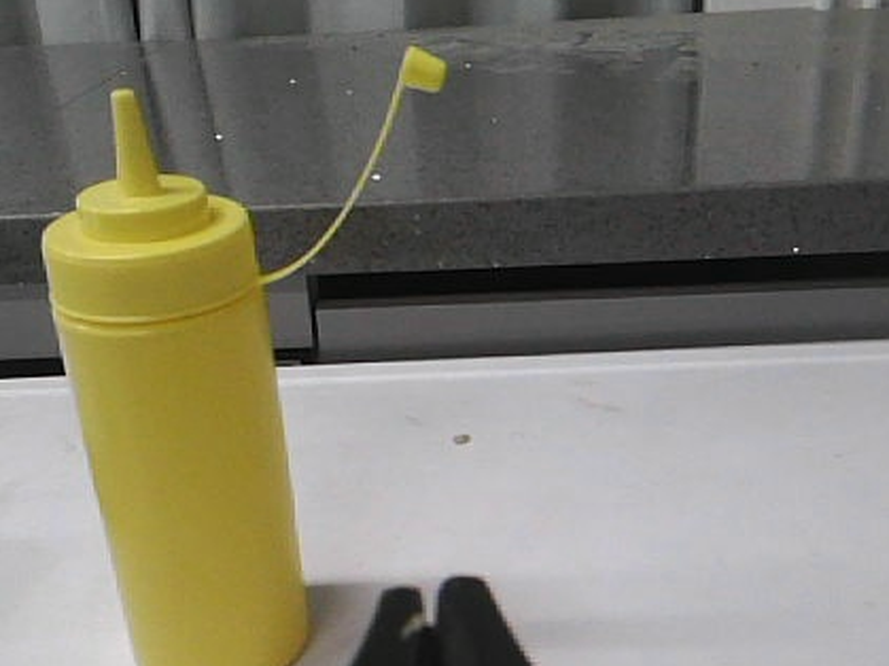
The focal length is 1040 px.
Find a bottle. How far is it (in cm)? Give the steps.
Pixel: (153, 272)
Edges: (79, 409), (275, 374)
Size in the image = sqrt((275 - 79)**2 + (409 - 374)**2) = 199 px
True size ~ 6.0 cm
Distance = focal length * true size / size in the image = 1040 * 6.0 / 199 = 31.4 cm
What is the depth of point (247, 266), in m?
0.315
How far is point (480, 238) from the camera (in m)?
0.560
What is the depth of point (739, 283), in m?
0.605
